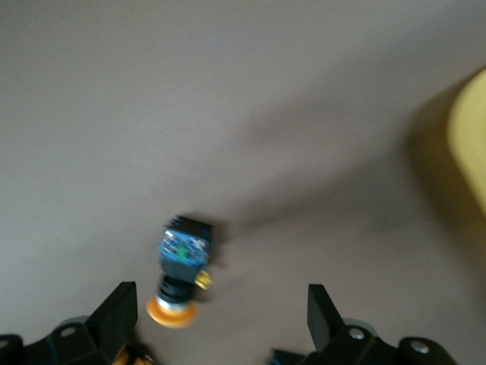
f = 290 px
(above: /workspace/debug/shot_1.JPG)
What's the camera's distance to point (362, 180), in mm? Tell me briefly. About 217 mm from the camera.
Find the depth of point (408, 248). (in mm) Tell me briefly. 224 mm from the camera.
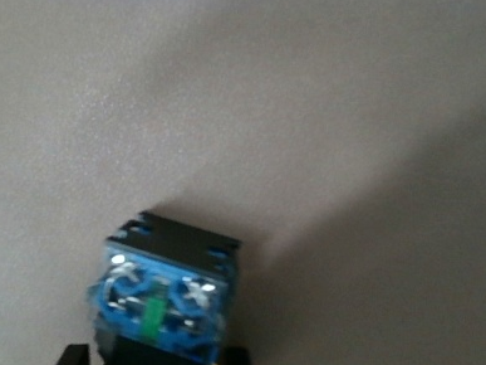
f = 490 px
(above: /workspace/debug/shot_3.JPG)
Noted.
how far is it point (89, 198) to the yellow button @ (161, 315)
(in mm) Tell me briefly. Best guess: 47 mm.
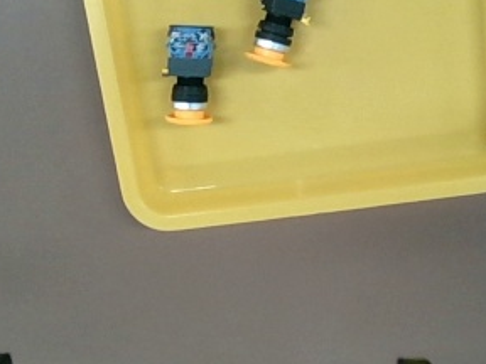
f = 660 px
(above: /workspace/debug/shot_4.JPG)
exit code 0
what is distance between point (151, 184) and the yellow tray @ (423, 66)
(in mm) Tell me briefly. I get 246 mm.
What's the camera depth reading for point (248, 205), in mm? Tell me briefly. Estimated at 541 mm.
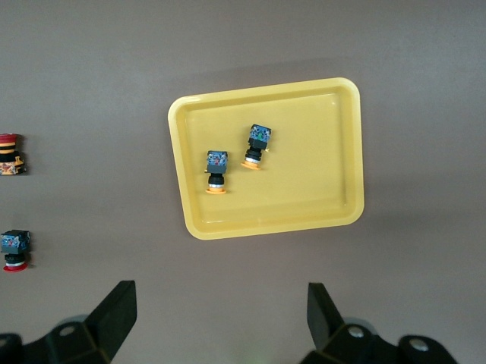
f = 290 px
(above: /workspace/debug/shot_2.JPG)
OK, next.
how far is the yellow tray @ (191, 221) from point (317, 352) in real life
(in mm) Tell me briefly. About 476 mm, straight-line.
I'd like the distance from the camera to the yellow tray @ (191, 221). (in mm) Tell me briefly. The depth is 548 mm.
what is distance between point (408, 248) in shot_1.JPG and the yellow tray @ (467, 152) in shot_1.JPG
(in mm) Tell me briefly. Approximately 86 mm.
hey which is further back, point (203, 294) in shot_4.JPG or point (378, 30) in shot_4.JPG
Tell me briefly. I think point (203, 294) in shot_4.JPG.
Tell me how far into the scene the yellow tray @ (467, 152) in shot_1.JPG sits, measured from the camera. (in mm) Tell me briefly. The yellow tray @ (467, 152) in shot_1.JPG sits about 171 mm away.
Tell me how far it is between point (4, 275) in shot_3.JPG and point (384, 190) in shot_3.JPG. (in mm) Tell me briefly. They're about 128 mm apart.
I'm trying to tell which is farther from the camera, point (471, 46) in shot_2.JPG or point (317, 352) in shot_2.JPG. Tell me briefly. Point (471, 46) in shot_2.JPG is the farther one.
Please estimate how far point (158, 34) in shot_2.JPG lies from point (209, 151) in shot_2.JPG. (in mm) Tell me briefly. Estimated: 222 mm.
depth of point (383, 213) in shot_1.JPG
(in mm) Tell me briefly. Roughly 220 mm from the viewpoint.
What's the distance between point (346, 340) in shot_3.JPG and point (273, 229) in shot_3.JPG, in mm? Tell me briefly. Looks like 41 mm.
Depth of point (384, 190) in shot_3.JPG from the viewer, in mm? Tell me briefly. 137 mm, roughly.
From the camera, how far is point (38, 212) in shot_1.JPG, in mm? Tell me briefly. Maybe 259 mm.
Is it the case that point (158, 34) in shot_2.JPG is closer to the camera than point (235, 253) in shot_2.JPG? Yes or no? yes
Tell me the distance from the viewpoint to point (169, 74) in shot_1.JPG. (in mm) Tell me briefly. I'd say 218 mm.
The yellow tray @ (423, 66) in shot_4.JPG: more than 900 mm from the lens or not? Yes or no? no
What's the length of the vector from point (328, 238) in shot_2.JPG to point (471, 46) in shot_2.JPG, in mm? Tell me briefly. It's about 424 mm.
